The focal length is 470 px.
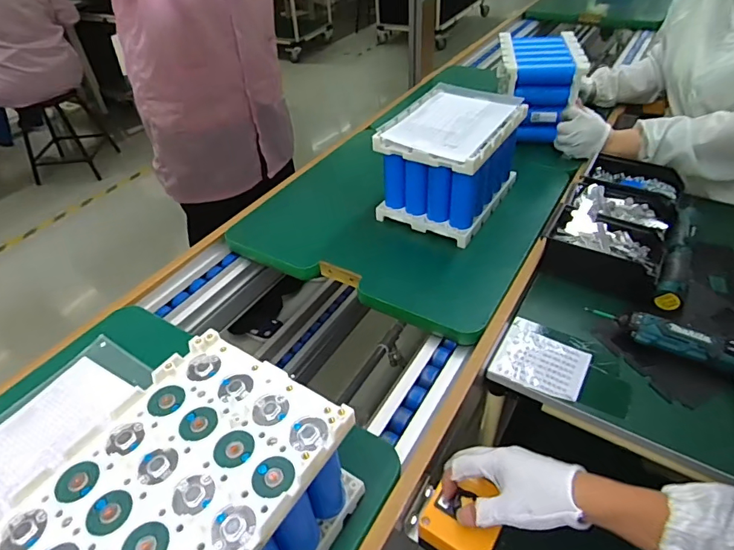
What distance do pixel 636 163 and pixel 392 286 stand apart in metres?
0.529

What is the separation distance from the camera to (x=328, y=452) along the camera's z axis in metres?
0.364

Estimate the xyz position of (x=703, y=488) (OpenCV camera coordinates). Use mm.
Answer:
(277, 176, 385)

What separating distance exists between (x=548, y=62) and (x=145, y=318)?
3.354ft

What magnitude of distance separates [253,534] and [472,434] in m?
0.507

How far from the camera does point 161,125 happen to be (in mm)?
1223

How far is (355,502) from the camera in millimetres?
475

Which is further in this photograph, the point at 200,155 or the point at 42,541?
the point at 200,155

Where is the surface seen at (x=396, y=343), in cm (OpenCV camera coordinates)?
(8.1, 19.0, 129.8)

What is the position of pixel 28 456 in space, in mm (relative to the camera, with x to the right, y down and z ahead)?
(-397, 213, 549)

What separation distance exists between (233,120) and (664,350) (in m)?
1.102

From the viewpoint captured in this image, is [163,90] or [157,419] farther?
[163,90]

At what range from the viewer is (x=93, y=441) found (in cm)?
38.8

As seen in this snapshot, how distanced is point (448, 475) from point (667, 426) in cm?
29.2

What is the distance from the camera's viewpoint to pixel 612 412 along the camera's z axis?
0.589 m

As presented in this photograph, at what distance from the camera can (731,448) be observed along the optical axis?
0.540 m

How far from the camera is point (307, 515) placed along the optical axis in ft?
1.348

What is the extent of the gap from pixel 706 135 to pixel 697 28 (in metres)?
0.241

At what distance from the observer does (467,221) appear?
798mm

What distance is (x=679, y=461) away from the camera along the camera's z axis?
0.550 meters

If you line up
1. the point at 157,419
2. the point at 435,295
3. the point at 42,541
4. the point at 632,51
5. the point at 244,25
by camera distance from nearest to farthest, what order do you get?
the point at 42,541 < the point at 157,419 < the point at 435,295 < the point at 244,25 < the point at 632,51

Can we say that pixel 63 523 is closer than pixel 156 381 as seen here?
Yes

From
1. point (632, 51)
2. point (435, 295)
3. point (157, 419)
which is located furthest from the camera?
point (632, 51)
